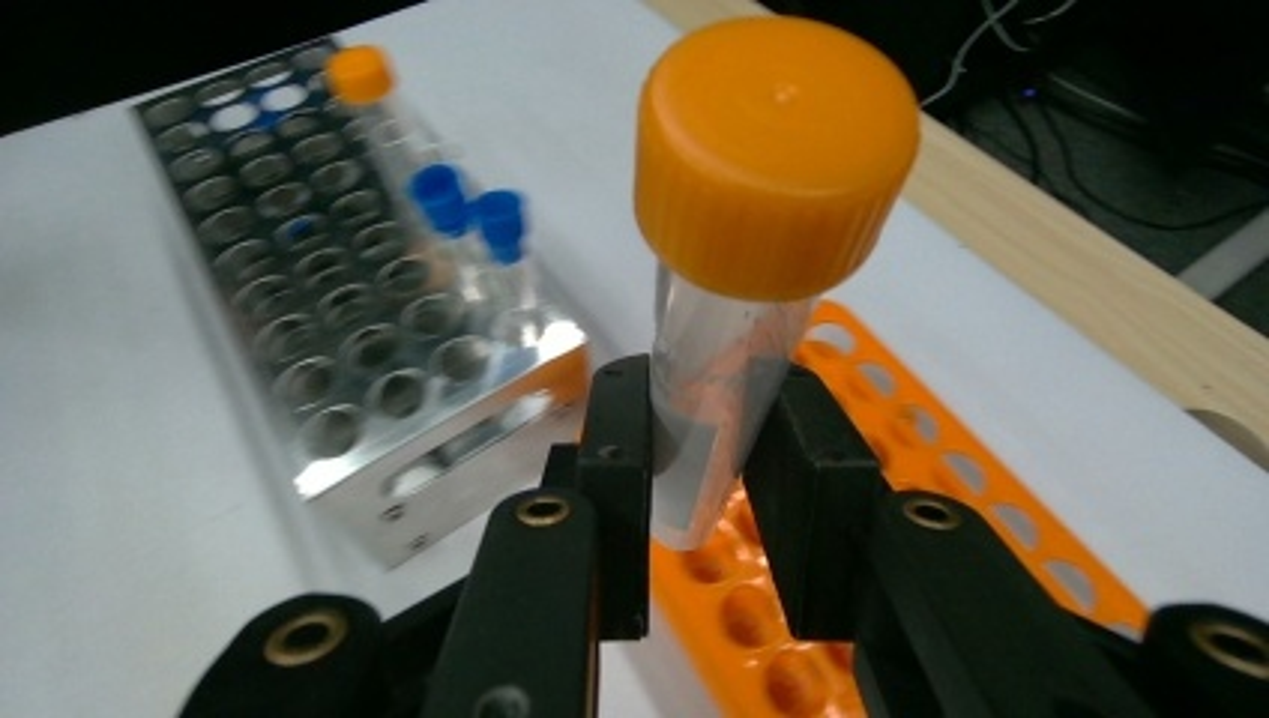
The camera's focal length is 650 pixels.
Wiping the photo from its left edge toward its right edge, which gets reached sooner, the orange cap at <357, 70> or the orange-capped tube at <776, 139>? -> the orange cap
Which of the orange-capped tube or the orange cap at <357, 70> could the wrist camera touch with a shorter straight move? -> the orange-capped tube
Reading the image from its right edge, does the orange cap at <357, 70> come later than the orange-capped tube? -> yes
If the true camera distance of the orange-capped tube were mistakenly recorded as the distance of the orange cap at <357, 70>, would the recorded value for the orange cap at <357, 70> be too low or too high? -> too low
